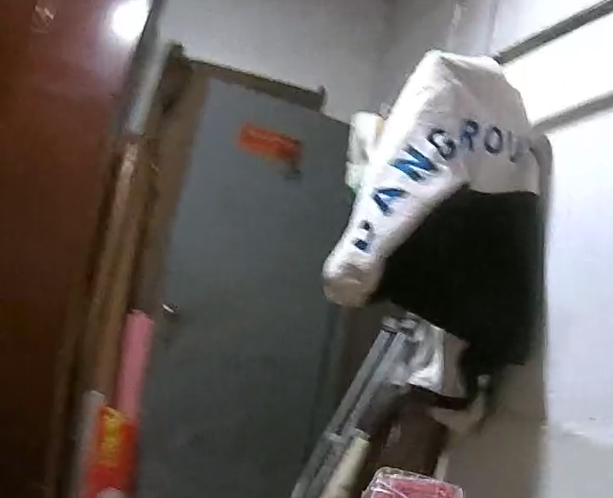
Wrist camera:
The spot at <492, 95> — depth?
~1.40 metres
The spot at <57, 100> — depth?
~2.19 metres
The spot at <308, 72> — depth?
~3.01 metres
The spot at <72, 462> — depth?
~2.23 metres
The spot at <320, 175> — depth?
~2.77 metres
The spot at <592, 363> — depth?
~1.12 metres
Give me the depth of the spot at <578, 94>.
~1.39 metres
